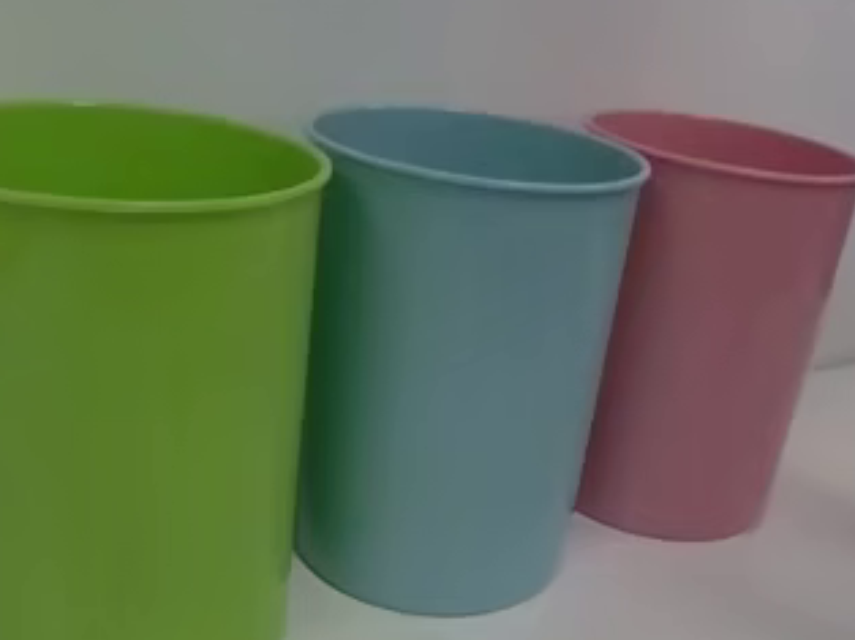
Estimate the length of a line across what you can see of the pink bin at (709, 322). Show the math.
Actual span ≈ 25.4 cm
Opposite edges: (717, 539), (726, 122)
Span in pixels = √((726 − 717)² + (539 − 122)²) = 417 px
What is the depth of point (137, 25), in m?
0.495
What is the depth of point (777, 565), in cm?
62.0
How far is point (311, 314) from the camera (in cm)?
45.1
